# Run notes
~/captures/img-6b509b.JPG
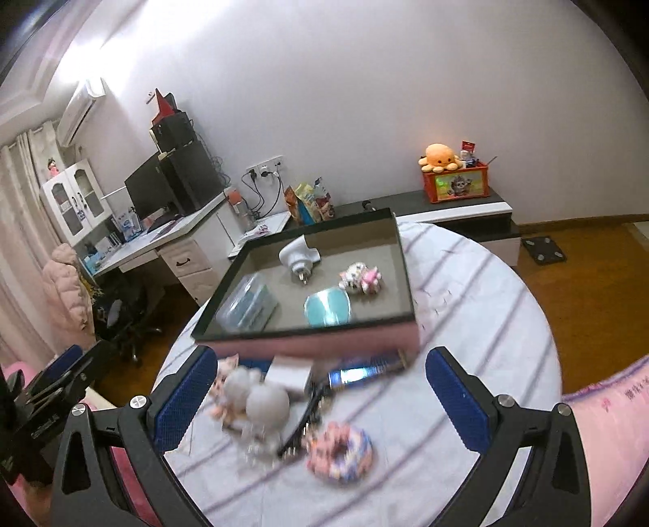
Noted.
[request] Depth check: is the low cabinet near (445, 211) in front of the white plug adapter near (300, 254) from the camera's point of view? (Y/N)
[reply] N.
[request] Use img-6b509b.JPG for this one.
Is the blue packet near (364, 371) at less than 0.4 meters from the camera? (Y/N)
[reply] Y.
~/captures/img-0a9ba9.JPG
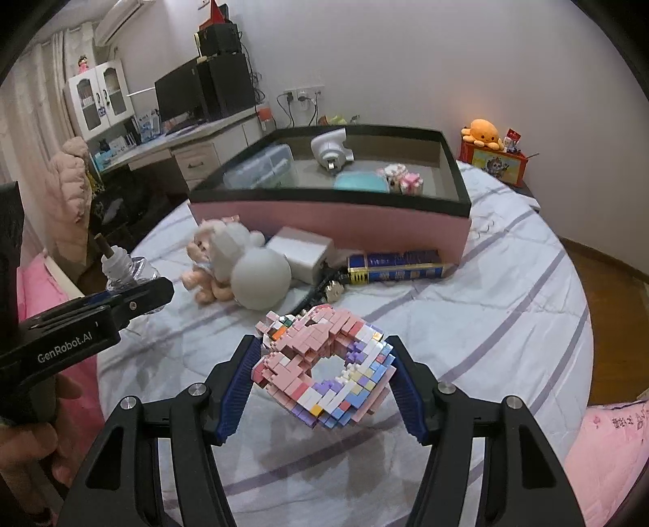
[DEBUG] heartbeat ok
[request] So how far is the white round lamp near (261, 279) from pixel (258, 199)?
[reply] Approximately 0.085 meters.
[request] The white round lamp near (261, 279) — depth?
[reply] Approximately 0.170 meters.
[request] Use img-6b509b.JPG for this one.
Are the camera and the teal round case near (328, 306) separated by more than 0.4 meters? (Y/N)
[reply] N.
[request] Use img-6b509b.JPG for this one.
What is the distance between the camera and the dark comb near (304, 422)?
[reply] Approximately 0.210 meters.
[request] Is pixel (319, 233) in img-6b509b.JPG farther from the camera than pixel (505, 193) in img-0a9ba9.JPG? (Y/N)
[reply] Y.
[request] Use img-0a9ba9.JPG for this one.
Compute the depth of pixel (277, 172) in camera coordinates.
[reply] Approximately 0.272 meters.
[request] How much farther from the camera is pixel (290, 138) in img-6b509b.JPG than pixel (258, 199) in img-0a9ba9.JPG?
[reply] 0.996 meters.
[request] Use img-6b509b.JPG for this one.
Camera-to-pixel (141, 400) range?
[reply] Approximately 0.060 meters.
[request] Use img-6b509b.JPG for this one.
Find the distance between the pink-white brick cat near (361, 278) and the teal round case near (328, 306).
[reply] Approximately 0.065 meters.
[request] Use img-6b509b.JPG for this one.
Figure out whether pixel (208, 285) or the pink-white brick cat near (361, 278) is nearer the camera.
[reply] The pink-white brick cat near (361, 278).
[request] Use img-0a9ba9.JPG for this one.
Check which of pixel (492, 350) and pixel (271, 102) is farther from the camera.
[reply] Pixel (271, 102).
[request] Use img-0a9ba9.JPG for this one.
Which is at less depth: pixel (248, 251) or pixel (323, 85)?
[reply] Pixel (248, 251).
